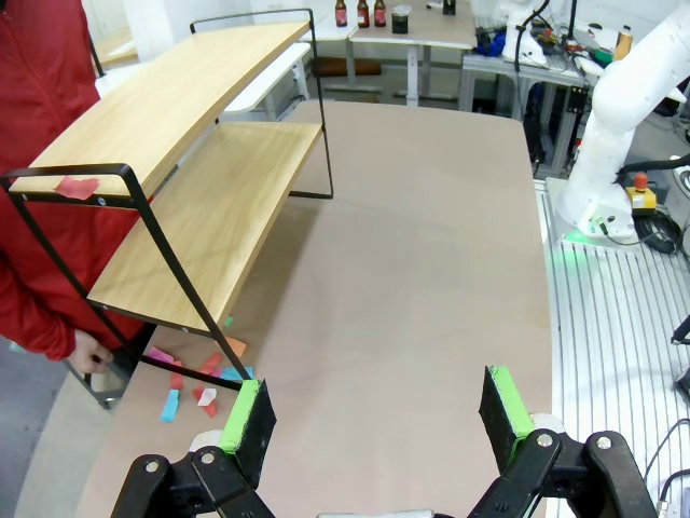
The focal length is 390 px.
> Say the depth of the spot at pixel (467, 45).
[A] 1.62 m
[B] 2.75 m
[A]
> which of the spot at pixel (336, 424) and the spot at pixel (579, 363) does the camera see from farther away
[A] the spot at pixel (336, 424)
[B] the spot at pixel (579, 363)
[B]
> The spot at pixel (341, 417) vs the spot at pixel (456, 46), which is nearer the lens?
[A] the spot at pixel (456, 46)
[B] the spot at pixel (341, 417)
[B]
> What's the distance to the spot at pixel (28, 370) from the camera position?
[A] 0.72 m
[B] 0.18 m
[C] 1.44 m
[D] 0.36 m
[C]
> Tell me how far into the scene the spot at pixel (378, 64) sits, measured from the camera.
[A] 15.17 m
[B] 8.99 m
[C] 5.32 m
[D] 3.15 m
[D]
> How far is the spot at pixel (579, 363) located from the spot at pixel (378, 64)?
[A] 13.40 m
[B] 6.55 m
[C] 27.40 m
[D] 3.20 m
[D]
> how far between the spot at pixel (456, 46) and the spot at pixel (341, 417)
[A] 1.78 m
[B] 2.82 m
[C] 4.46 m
[A]
